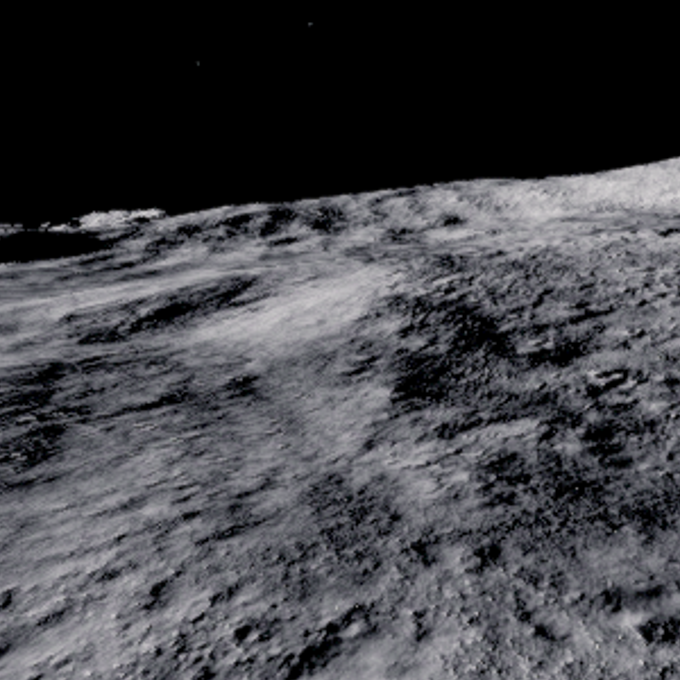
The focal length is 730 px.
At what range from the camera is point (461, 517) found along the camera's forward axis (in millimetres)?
13256

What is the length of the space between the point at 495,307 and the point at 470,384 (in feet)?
39.3

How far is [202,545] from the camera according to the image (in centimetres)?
1204

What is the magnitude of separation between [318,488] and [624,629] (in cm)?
655

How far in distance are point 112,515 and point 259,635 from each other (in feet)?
17.3

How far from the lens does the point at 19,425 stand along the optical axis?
20.1 meters

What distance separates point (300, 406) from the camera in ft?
72.8

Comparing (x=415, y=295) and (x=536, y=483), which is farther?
(x=415, y=295)

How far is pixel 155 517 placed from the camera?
13.3 metres

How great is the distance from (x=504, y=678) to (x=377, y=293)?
1348 inches

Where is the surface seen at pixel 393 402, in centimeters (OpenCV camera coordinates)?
(142, 182, 2223)

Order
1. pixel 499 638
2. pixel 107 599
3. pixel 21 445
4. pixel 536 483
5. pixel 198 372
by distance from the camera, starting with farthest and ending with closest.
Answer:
1. pixel 198 372
2. pixel 21 445
3. pixel 536 483
4. pixel 107 599
5. pixel 499 638

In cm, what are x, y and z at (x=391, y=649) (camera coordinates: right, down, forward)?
(52, 365, 908)

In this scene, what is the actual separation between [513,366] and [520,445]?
8.59 metres

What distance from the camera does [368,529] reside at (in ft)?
41.9

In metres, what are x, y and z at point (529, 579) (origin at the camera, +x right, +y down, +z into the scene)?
(2.53, 3.30, 10.91)

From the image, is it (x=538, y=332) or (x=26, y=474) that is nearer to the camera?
(x=26, y=474)

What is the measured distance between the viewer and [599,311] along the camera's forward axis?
1319 inches

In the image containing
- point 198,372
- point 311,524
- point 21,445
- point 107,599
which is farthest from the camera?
point 198,372

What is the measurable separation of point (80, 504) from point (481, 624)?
322 inches

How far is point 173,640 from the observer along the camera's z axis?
921 cm

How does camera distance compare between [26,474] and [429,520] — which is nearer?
[429,520]

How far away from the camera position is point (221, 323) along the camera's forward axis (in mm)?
40495
